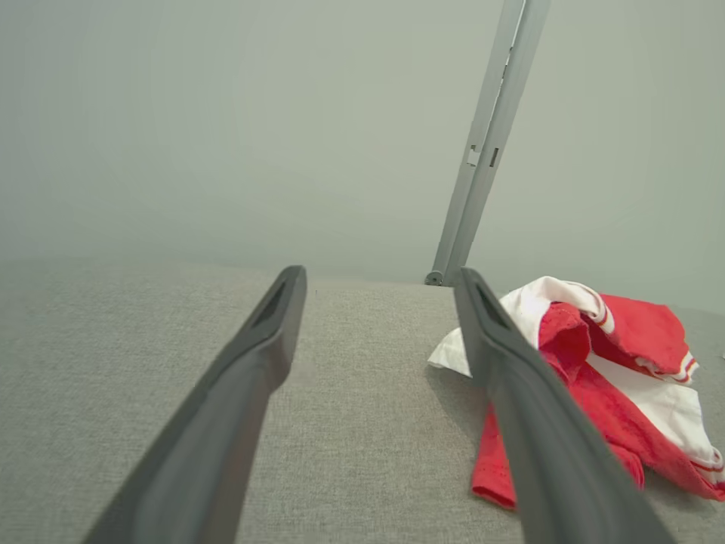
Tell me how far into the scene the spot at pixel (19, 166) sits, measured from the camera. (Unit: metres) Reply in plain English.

Along the camera's viewing axis, the spot at pixel (19, 166) is 0.597 metres out.

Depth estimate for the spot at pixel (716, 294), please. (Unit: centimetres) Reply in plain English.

The distance between the lens and the spot at pixel (716, 294) is 87.3 centimetres.

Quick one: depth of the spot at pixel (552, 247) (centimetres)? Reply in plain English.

The spot at pixel (552, 247) is at a depth of 77.5 centimetres.

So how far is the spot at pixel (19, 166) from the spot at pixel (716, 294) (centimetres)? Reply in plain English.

Straight-line distance, the spot at pixel (19, 166) to the spot at pixel (716, 294): 149.5 centimetres.

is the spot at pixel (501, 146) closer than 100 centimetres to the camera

yes

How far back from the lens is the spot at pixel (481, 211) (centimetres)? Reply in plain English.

The camera is separated from the spot at pixel (481, 211) by 72.5 centimetres.

